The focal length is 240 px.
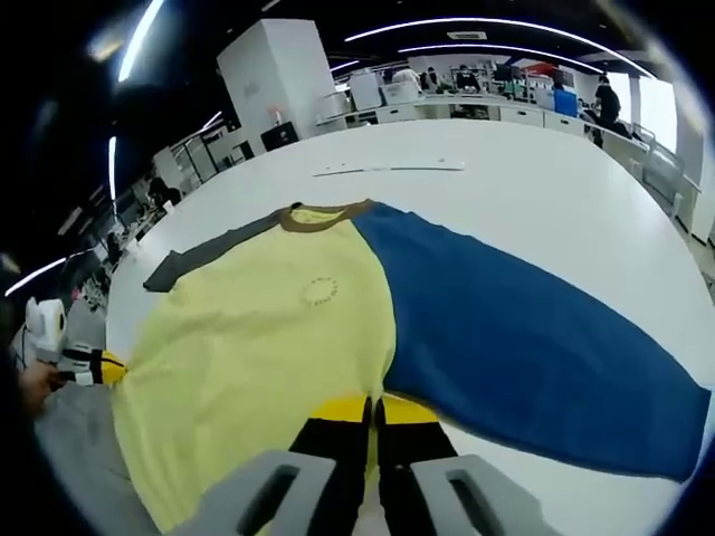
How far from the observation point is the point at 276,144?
2190 mm

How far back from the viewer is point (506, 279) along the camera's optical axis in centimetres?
15.3

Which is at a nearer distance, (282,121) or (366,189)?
(366,189)

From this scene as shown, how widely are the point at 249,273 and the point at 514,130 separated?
0.706 meters

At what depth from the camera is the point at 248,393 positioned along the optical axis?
128 millimetres

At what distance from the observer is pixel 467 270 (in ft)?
0.552

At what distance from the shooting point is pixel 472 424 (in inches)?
3.89

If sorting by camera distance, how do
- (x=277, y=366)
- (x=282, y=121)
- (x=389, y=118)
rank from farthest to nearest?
(x=282, y=121), (x=389, y=118), (x=277, y=366)

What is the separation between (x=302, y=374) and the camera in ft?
0.432

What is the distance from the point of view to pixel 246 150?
8.556 ft

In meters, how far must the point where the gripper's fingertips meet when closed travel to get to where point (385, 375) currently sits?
0.004

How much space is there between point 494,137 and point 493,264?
44.7 cm

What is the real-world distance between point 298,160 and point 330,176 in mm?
282

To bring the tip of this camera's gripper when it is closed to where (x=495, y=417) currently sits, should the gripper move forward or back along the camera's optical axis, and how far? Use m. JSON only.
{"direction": "back", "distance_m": 0.031}

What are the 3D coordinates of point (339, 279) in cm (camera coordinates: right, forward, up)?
(-2.4, 19.0, 0.4)

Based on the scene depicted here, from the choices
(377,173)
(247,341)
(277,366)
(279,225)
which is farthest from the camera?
(377,173)

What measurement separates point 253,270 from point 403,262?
0.523 feet

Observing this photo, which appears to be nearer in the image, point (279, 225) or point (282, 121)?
point (279, 225)

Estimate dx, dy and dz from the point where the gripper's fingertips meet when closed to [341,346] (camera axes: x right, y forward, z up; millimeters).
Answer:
(-29, 18, 16)

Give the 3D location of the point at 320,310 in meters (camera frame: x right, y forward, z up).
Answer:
(-0.036, 0.171, -0.019)

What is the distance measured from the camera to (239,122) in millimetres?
2280

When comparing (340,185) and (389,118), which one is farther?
(389,118)

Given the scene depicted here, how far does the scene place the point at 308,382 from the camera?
12.7 cm

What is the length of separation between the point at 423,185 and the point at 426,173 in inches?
1.79

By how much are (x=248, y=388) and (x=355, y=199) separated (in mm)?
264

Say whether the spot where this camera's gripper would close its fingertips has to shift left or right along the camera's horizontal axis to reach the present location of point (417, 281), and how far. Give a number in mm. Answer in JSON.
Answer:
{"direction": "right", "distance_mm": 25}

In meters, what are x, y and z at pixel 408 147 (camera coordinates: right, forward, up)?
(0.083, 0.430, 0.289)
